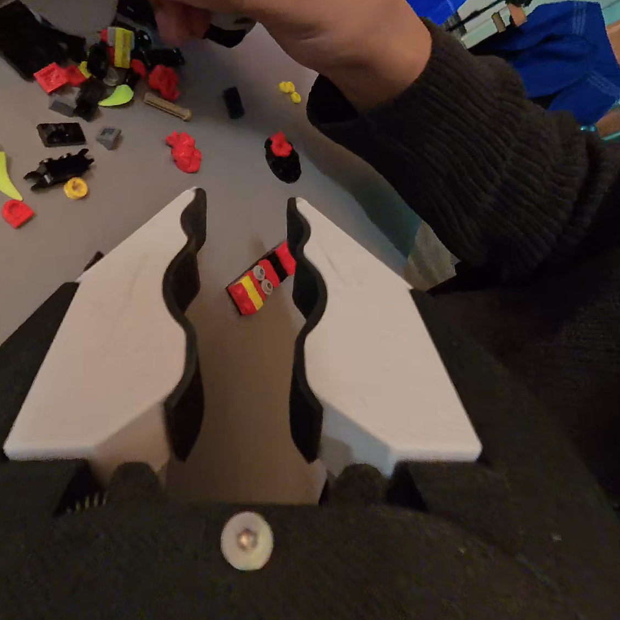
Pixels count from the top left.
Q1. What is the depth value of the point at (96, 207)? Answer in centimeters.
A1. It's about 15.5 centimeters away.

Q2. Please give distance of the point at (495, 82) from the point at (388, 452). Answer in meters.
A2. Just about 0.240 meters.

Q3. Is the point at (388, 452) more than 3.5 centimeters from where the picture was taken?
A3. Yes.

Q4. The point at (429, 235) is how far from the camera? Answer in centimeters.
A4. The point at (429, 235) sits about 47.3 centimeters away.

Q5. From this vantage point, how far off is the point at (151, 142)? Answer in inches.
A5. The depth is 7.2 inches.

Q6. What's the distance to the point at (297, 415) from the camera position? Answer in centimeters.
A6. About 8.4 centimeters from the camera.

